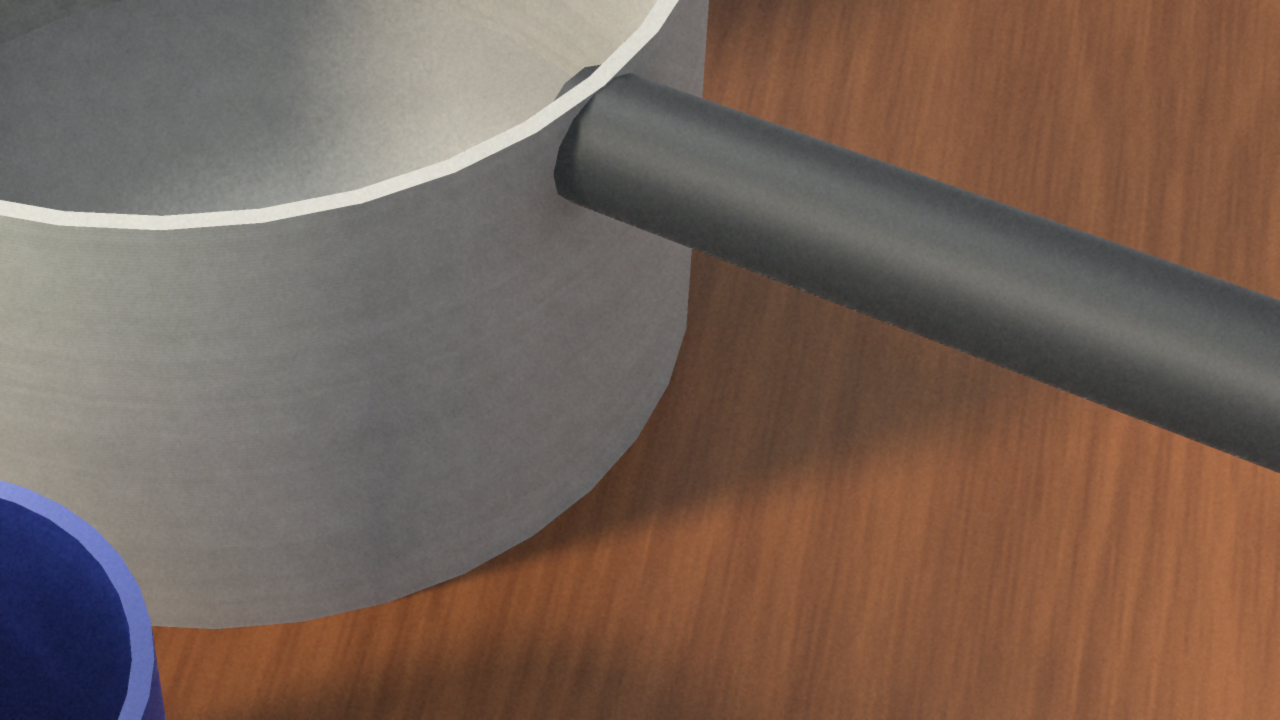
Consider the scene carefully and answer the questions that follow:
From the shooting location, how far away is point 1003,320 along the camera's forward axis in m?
0.453

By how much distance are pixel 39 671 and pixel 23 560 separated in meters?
0.026

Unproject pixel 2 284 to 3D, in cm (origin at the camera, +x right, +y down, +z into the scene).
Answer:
(-9.5, -1.1, 48.8)

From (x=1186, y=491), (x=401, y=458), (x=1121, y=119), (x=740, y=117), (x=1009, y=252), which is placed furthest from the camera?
(x=1121, y=119)

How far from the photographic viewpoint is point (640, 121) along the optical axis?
0.490 meters

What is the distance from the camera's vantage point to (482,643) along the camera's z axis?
0.544 metres

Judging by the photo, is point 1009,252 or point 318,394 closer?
point 1009,252

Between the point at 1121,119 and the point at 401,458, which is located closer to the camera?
the point at 401,458

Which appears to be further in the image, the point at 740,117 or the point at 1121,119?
the point at 1121,119

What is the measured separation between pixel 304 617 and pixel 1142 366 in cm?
16.7

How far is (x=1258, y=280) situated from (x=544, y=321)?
0.503 feet

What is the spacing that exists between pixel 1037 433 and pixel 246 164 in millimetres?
158

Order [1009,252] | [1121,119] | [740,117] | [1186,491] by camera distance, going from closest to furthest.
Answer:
[1009,252] → [740,117] → [1186,491] → [1121,119]

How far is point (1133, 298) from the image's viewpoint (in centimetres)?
44.3

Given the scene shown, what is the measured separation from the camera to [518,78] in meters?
0.635

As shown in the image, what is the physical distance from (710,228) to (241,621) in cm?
11.7

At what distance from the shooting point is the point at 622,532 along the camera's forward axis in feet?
1.840

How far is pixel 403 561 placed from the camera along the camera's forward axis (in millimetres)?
544

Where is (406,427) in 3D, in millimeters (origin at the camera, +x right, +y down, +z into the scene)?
(-37, 11, 520)

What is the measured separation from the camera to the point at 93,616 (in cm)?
46.7

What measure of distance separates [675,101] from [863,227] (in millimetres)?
42

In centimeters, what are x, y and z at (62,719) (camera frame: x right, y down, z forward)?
(-8.7, 5.4, 49.6)

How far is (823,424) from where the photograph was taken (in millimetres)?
579
